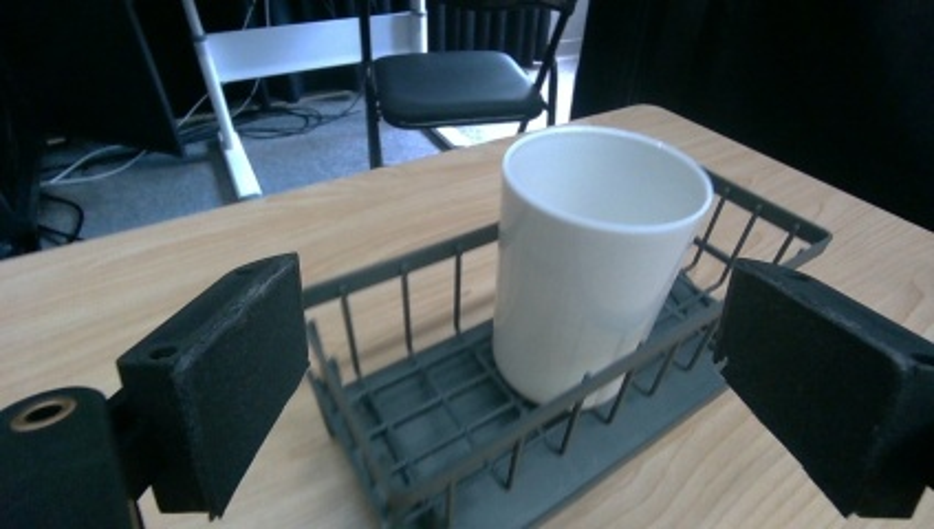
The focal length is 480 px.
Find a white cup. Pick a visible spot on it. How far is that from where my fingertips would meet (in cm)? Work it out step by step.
Where the fingertips would meet: at (507, 296), depth ≈ 11.4 cm
White cup: at (609, 197), depth ≈ 20.4 cm
Forward = object depth - fingertip depth = 20.4 - 11.4 = 9.0 cm
Right of the fingertips ≈ 5.1 cm
Down from the fingertips ≈ -3.6 cm
Total distance = √(forward² + right² + down²) = √(9.0² + 5.1² + (-3.6)²) = 11.0 cm
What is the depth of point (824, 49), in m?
1.09
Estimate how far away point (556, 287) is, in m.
0.16
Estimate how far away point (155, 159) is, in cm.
166.9
